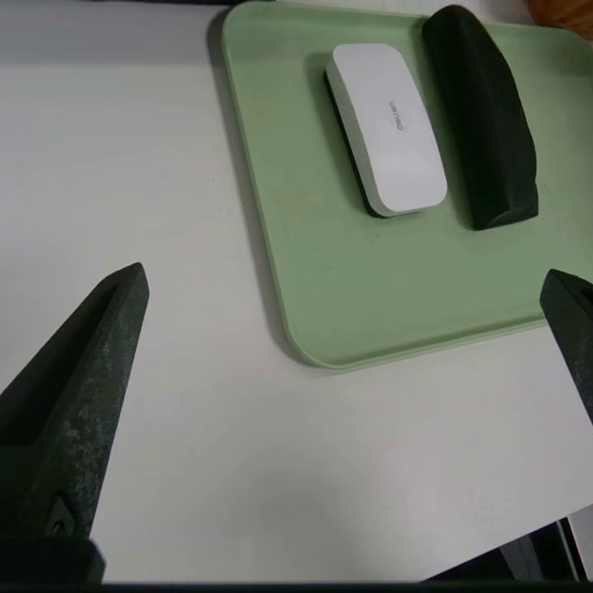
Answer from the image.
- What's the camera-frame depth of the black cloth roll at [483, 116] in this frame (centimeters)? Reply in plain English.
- In camera coordinates, the black cloth roll at [483, 116] has a depth of 40.1 cm.
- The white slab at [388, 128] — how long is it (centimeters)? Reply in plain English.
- The longest measurement of the white slab at [388, 128] is around 12.9 cm.
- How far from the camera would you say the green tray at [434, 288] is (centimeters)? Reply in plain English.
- In camera coordinates, the green tray at [434, 288] has a depth of 38.9 cm.
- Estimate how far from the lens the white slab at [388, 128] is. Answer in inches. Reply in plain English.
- Along the camera's viewing axis, the white slab at [388, 128] is 14.4 in out.
